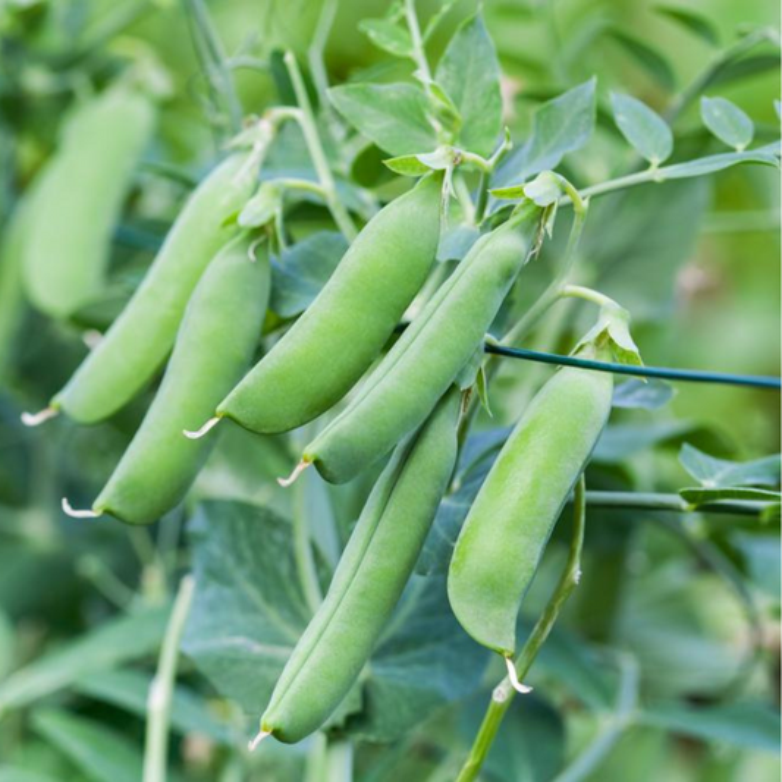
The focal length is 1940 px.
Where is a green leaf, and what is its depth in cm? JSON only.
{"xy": [278, 618], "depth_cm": 41.2}
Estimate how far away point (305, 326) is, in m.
0.328
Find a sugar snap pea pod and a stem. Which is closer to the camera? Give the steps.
Sugar snap pea pod: at (367, 578), depth ≈ 32.3 cm
Stem: at (317, 150), depth ≈ 39.3 cm
Depths: 32.3 < 39.3
Closer: sugar snap pea pod
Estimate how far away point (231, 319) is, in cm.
35.3
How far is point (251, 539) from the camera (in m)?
0.424
